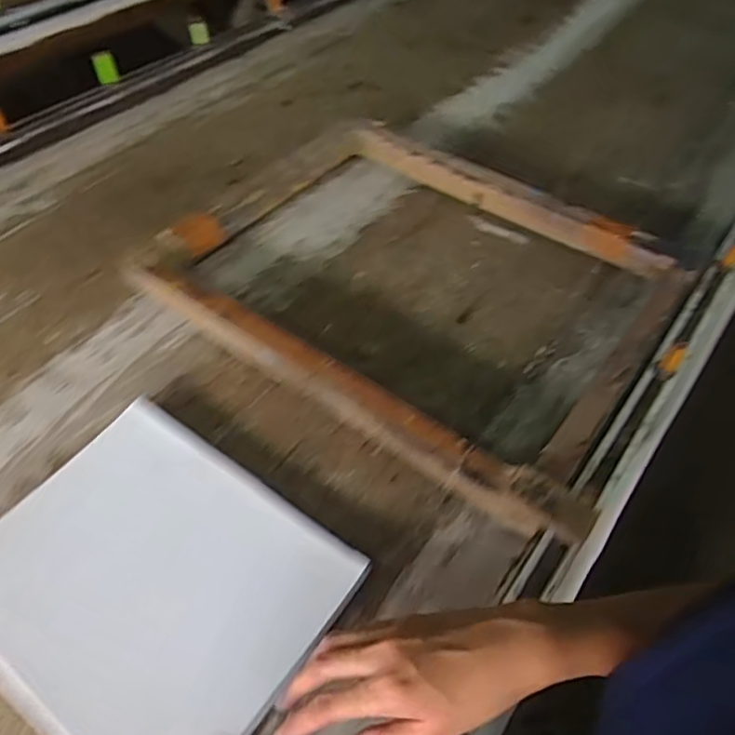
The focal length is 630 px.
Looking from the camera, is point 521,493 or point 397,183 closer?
point 521,493

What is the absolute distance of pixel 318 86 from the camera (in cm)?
109.5

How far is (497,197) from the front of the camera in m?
0.783

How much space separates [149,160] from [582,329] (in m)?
0.641

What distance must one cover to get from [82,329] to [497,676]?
0.559 meters

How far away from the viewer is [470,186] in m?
0.803

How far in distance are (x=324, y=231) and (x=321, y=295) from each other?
0.393 ft

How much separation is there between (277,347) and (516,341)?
25.7 cm

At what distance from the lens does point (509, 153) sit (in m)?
0.967

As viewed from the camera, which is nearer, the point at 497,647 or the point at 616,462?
the point at 497,647

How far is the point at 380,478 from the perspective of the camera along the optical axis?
0.565 metres

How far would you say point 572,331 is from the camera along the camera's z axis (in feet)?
2.223

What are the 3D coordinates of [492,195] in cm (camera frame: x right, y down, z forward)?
(15.7, -21.6, 78.7)

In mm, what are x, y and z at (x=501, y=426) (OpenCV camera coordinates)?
(127, 56, 593)

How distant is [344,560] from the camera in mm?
489

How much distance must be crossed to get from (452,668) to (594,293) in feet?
1.657

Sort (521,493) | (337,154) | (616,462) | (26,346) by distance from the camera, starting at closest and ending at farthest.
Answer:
(521,493)
(616,462)
(26,346)
(337,154)

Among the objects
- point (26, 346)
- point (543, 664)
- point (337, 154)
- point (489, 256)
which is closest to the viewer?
point (543, 664)

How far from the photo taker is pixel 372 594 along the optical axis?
0.496 m

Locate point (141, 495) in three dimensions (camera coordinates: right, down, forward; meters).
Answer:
(-0.193, 0.109, 0.535)

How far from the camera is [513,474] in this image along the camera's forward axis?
501 mm

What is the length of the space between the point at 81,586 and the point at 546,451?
15.44 inches

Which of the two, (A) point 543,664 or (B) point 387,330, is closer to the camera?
(A) point 543,664
